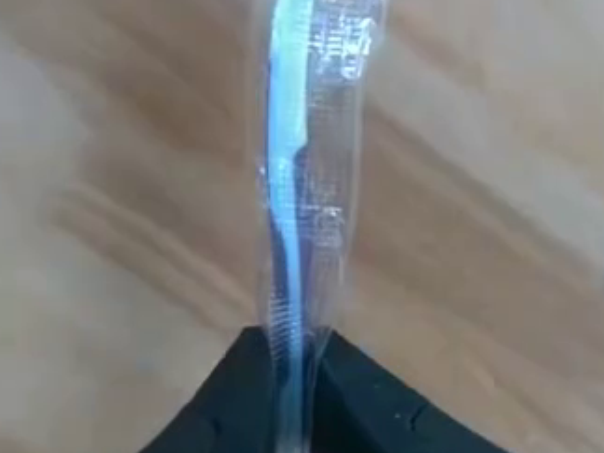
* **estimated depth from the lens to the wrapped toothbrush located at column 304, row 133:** 12.5 cm
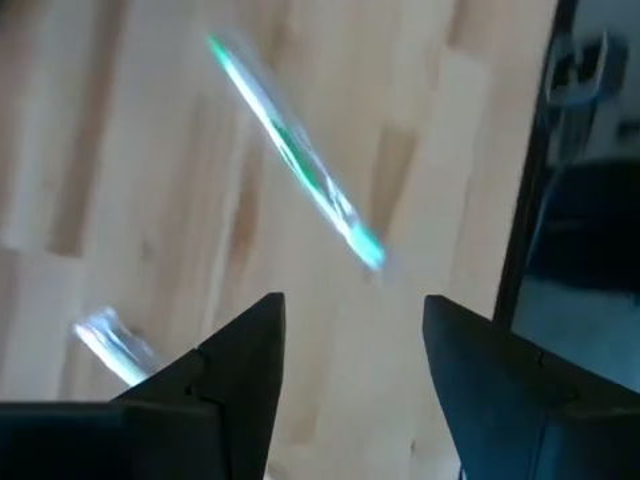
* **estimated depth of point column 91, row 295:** 26.8 cm
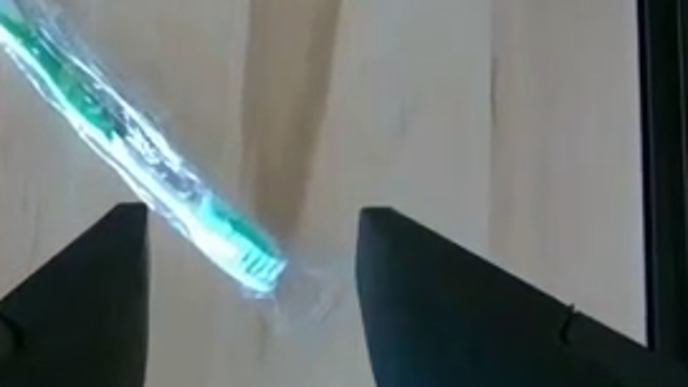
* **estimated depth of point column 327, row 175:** 26.9 cm
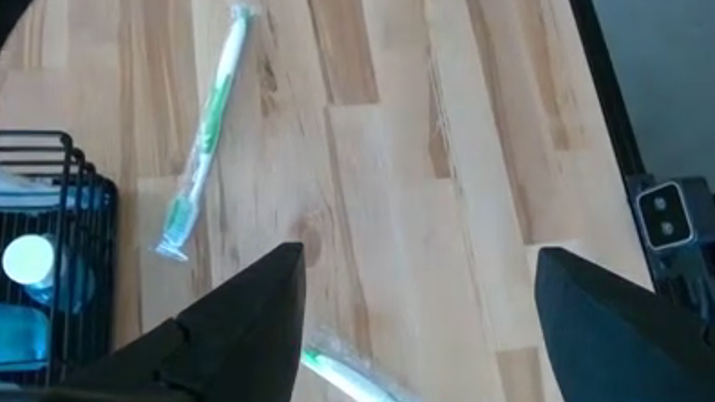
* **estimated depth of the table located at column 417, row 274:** 40.6 cm
